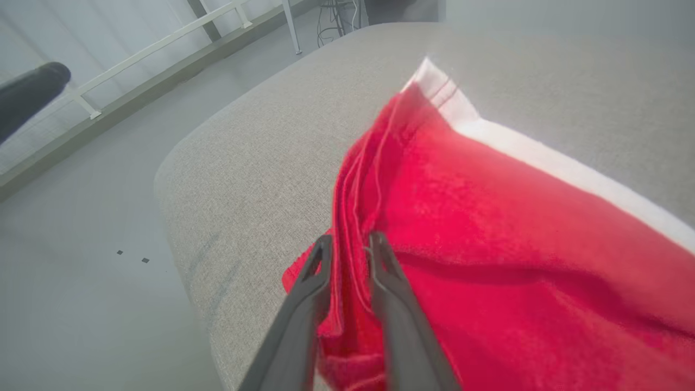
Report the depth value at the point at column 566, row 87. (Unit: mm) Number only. 244
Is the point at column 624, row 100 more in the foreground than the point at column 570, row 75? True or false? True.
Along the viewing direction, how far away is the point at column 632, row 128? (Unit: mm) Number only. 191
